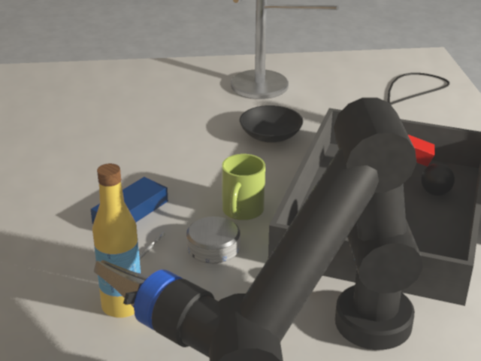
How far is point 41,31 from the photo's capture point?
3.935 meters

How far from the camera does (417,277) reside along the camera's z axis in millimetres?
1013

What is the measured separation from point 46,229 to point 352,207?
59.7 centimetres

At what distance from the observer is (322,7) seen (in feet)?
5.077

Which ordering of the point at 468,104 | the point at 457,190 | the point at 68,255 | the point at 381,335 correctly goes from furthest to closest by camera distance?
the point at 468,104
the point at 457,190
the point at 68,255
the point at 381,335

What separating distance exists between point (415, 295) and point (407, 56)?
2.854 feet

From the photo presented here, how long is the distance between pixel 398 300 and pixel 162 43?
2929 millimetres

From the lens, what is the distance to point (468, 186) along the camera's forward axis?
140.7cm

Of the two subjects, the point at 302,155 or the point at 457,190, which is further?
the point at 302,155

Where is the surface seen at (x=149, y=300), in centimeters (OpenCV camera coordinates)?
(-10.8, 14.2, 93.4)

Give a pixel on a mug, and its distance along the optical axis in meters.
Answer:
(243, 189), 1.290 meters

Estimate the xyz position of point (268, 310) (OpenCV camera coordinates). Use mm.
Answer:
(31, 145, 880)

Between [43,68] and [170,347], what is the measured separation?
0.959 meters

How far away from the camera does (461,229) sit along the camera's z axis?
130.1cm

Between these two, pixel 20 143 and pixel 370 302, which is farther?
pixel 20 143

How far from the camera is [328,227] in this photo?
2.953 feet

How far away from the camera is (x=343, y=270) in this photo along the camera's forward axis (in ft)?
3.887

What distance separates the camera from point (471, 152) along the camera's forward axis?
144.8 cm
